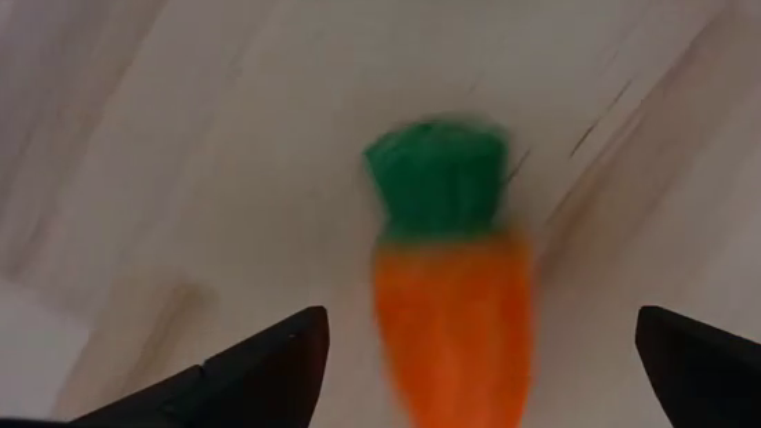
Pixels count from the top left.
Input: The carrot @ (453, 338): lateral and vertical shift needed to align the TCP?
Output: left by 8 mm / down by 0 mm
